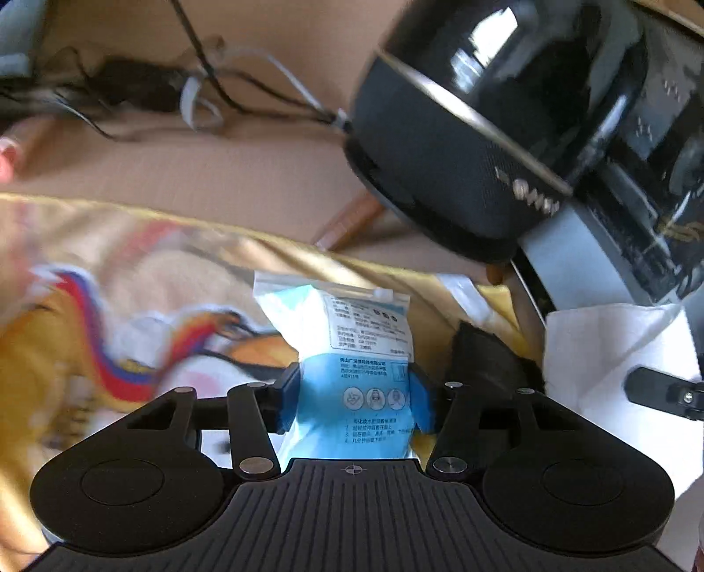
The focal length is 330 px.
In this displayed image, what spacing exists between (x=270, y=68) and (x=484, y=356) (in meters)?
0.337

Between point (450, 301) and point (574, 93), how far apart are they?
0.198 meters

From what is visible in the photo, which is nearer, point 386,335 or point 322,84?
point 386,335

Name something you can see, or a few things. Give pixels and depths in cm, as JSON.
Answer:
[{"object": "yellow cloth", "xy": [88, 352], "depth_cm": 12.9}, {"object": "mask packet", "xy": [352, 352], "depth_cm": 13.7}]

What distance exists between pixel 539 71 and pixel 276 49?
0.914 feet

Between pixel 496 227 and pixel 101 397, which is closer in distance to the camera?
pixel 101 397

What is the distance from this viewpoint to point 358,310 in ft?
0.510

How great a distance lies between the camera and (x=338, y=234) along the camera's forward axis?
0.253 m

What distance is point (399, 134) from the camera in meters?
0.200

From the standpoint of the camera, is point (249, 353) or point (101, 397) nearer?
point (101, 397)

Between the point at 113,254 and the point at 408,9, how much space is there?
27.1 centimetres

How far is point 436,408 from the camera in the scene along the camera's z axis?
103 mm

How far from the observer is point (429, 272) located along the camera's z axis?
29.5 centimetres

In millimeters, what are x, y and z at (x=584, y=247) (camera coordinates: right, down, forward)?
(246, -45, 285)

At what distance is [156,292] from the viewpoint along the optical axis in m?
0.169

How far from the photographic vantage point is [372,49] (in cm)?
30.7

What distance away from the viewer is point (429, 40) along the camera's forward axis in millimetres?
168

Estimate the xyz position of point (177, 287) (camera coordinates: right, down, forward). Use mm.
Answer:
(-104, -2, 178)
